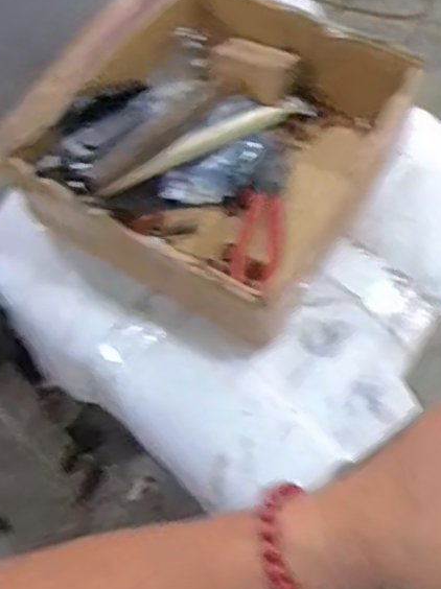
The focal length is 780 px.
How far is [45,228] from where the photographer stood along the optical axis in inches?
31.93

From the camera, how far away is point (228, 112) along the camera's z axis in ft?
2.60

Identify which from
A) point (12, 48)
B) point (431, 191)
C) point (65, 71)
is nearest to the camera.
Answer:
point (431, 191)

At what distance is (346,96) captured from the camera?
83.3 cm

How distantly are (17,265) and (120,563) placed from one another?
516 mm

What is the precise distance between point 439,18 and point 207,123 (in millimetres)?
1464

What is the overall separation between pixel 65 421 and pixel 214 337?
0.69m

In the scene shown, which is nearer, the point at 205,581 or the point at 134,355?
the point at 205,581

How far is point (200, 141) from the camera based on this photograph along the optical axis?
0.77m

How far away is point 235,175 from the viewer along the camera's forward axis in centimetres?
81.5

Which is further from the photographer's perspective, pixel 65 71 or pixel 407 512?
pixel 65 71

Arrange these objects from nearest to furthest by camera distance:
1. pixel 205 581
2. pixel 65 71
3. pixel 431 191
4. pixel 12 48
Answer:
1. pixel 205 581
2. pixel 431 191
3. pixel 65 71
4. pixel 12 48

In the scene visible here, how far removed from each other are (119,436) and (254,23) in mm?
803

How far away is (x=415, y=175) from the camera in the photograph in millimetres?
818

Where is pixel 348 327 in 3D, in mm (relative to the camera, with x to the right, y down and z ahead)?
(123, 31, 747)

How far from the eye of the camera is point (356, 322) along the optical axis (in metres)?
0.75

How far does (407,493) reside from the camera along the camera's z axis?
315 mm

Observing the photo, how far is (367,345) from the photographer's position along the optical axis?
2.465ft

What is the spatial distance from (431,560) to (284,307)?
0.46 m

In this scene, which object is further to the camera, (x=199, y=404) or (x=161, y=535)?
(x=199, y=404)

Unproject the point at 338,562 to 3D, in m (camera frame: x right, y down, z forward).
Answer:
(0.048, 0.107, 0.323)

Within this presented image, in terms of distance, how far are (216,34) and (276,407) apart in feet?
1.36

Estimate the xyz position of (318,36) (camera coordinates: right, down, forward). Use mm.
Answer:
(100, -267, 775)
